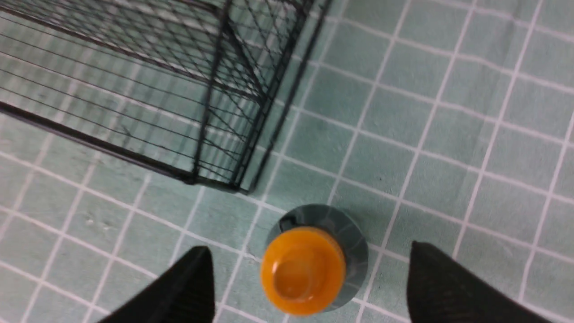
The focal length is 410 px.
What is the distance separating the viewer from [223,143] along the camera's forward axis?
1.077ft

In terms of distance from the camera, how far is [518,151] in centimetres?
30.4

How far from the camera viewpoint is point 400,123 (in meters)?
0.317

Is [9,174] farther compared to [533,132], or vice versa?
[9,174]

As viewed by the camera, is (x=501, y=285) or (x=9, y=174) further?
(x=9, y=174)

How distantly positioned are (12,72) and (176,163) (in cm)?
18.0

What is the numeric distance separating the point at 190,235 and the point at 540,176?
0.872 ft

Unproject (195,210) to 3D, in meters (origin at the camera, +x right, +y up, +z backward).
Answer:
(-0.079, -0.033, -0.321)

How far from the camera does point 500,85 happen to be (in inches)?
12.38

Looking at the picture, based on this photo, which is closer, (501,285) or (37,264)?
(501,285)

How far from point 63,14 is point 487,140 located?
37.6cm

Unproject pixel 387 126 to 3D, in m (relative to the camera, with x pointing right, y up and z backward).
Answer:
(0.072, 0.033, -0.317)

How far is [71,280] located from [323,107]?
0.793ft

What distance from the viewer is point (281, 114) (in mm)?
327

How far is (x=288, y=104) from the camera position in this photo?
1.077 ft

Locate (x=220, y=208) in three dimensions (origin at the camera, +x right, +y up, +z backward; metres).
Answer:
(-0.059, -0.031, -0.320)

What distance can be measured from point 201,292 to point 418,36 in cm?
29.0

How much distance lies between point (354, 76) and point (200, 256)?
0.829ft

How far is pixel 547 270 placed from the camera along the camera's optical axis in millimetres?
287

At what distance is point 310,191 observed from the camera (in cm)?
31.5

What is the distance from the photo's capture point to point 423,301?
10.4 centimetres
